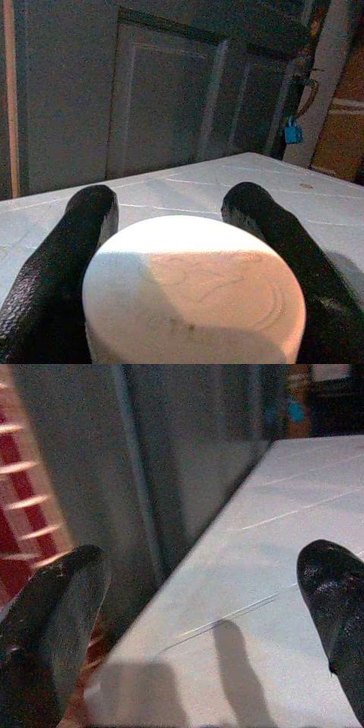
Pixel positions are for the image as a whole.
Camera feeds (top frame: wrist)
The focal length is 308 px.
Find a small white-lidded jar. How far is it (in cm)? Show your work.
Location: (193, 286)
Endpoints: (83, 289), (301, 289)
Size in the image = 301 − 83 = 218 px
Physical size ≈ 4.1 cm
Distance = focal length × physical size ÷ size in the image = 308 × 4.1 ÷ 218 = 5.8 cm
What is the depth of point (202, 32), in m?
0.512
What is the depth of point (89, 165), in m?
0.444
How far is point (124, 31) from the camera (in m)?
0.411
